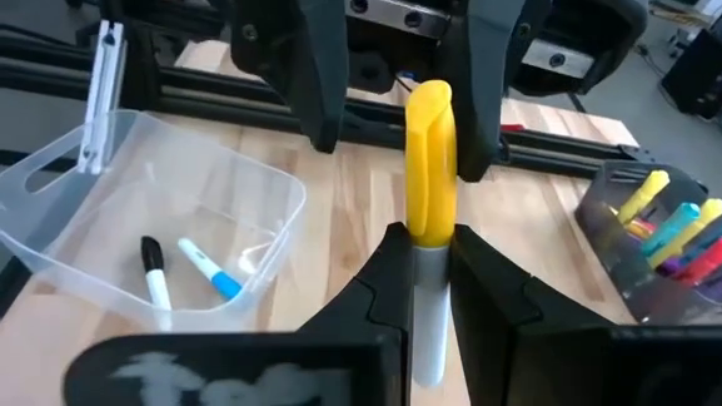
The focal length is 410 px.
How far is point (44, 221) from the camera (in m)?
0.341
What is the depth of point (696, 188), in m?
0.518
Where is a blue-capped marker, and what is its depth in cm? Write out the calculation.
Location: (685, 216)
Edge pixels: (645, 255), (695, 204)
Apparent span = sqrt((695 - 645)**2 + (255 - 204)**2) = 71 px
Real span ~ 7.5 cm
Distance from the camera = focal length * real span / apparent span = 410 * 7.5 / 71 = 43.3 cm
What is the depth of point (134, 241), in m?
0.359
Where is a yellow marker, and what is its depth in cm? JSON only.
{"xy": [713, 209], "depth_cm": 41.7}
